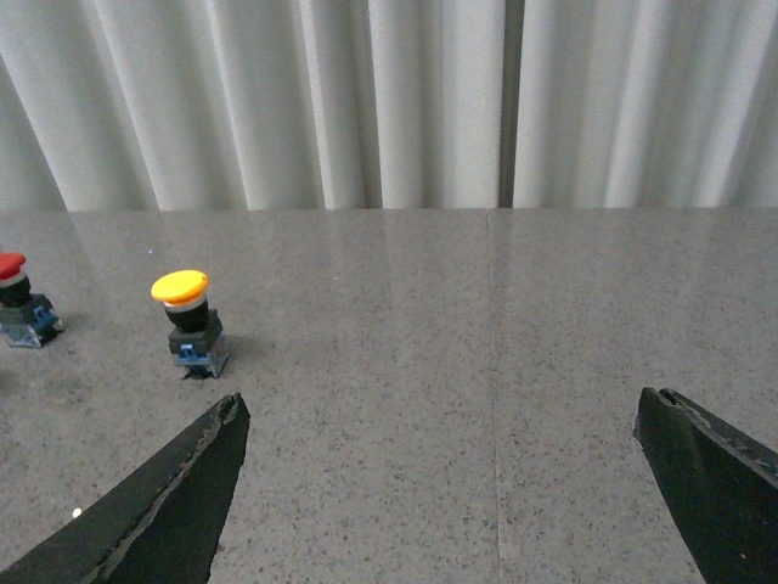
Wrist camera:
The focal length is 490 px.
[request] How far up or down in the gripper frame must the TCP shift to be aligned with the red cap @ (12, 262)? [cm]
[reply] 10.0 centimeters down
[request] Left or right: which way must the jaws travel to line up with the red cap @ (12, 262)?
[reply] left
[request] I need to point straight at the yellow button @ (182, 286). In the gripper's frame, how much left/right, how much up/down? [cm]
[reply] 15.2 centimeters left; 9.2 centimeters down
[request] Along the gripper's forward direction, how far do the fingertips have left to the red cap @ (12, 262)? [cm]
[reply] around 27.5 centimeters
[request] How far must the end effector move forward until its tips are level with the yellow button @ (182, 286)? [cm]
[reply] around 21.8 centimeters
